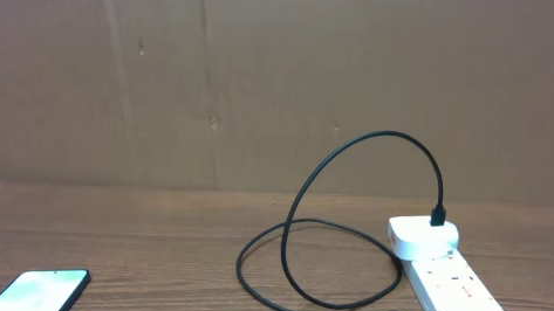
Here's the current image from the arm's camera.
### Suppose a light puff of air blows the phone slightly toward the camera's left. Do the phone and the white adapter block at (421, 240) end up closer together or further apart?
further apart

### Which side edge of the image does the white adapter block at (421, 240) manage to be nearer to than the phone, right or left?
right

